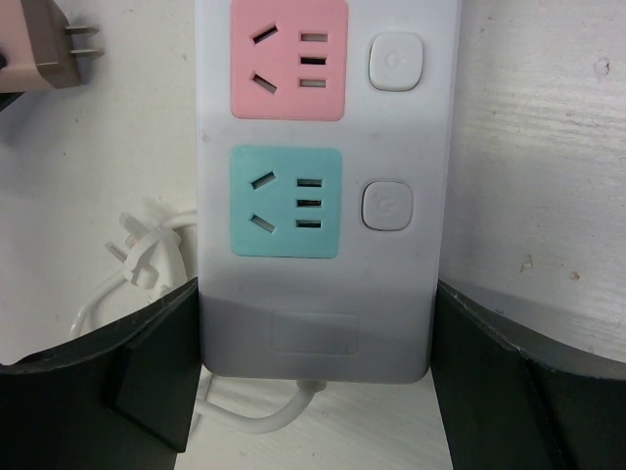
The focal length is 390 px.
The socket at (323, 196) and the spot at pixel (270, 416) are 12.1 cm apart.
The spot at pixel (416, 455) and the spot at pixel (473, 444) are 7.8 cm apart.
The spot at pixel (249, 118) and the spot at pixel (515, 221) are 9.6 cm apart.
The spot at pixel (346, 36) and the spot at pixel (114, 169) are 17.2 cm apart.
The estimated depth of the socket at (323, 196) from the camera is 11.7 cm.
